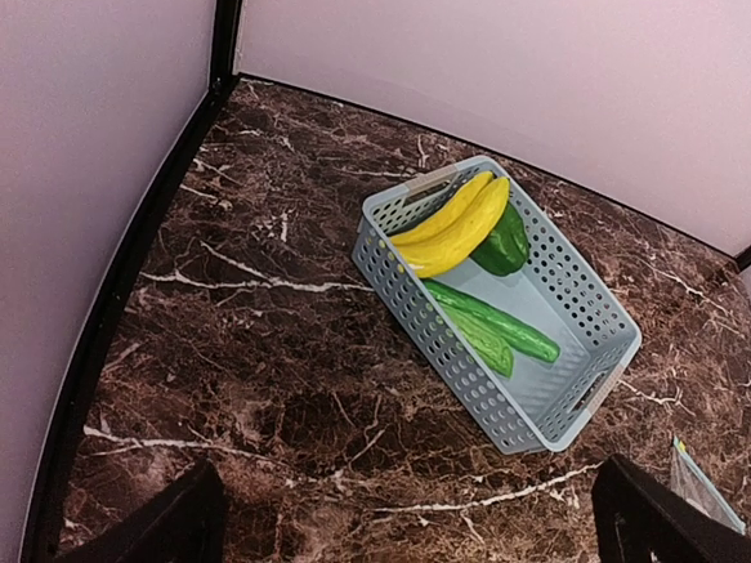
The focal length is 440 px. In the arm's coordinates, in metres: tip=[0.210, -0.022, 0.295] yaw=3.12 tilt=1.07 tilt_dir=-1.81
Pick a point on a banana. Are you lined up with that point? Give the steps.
Banana: pixel (459, 202)
Spot straight below the gripper: (278, 509)
Gap right in the picture ≈ 0.149 m
Gap up in the picture ≈ 0.313 m
Picture right, in the arm's axes = (cos(yaw), sin(yaw)) = (cos(3.12), sin(3.12)) = (-1.000, 0.022)
Picture up, in the arm's axes = (-sin(yaw), cos(yaw)) = (-0.022, -1.000)
Move = gap right · picture right + gap up · picture up = 0.149 · (-1.000, 0.022) + 0.313 · (-0.022, -1.000) = (-0.156, -0.310) m
New position = tip + move = (0.210, -0.022) + (-0.156, -0.310) = (0.054, -0.332) m
Distance to move = √((-0.156)² + (-0.310)²) = 0.347 m
Lined up (within 0.02 m)? 0.347 ≥ 0.02, so no
